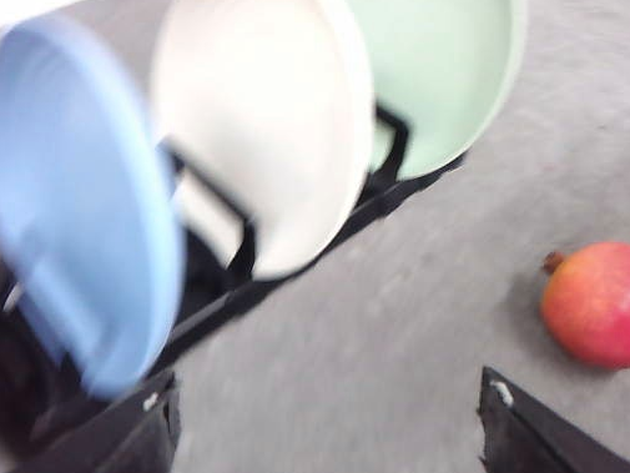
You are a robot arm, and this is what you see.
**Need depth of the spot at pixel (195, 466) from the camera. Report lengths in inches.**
13.2 in

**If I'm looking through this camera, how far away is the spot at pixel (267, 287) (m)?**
0.409 m

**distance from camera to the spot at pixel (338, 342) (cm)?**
39.1 cm

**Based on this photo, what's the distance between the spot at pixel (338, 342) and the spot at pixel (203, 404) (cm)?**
9.8 cm

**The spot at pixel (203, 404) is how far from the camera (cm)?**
36.0 cm

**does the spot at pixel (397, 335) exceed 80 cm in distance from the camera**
no

